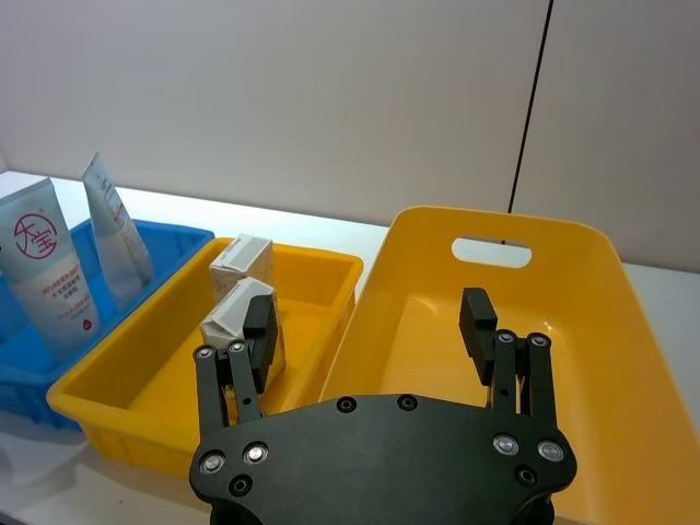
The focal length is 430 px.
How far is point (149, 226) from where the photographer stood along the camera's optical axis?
0.514 meters

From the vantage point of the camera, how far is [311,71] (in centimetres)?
57.0

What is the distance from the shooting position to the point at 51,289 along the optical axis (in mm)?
364

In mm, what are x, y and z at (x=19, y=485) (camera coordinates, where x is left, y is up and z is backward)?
(252, -170, -323)

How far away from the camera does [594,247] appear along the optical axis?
0.399 metres

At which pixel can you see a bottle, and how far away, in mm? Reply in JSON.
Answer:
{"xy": [49, 275], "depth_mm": 361}

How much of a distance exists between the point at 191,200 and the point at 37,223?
39.8cm

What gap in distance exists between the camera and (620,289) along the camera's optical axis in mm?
345

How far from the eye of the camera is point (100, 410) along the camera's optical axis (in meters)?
0.294

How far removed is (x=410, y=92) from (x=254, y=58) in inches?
8.77

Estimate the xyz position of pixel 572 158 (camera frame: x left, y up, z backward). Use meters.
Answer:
(-0.266, 0.125, -0.515)

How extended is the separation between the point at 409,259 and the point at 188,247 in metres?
0.259

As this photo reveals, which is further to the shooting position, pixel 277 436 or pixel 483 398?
pixel 483 398

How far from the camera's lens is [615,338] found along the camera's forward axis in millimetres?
340

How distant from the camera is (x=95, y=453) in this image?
34.3 cm

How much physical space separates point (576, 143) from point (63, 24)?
73.5cm

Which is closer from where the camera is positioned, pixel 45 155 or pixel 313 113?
pixel 313 113

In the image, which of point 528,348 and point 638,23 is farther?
point 638,23
